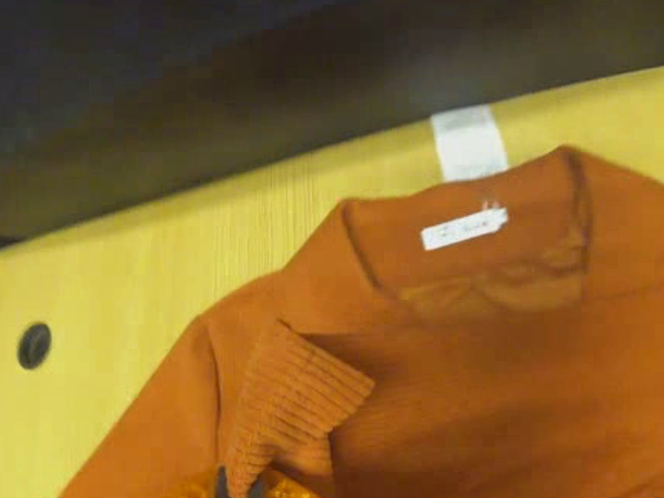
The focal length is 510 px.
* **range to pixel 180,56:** 24.0 cm.
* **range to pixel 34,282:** 46.6 cm.
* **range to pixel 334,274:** 32.8 cm.
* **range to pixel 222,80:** 26.9 cm.
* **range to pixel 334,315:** 31.5 cm.
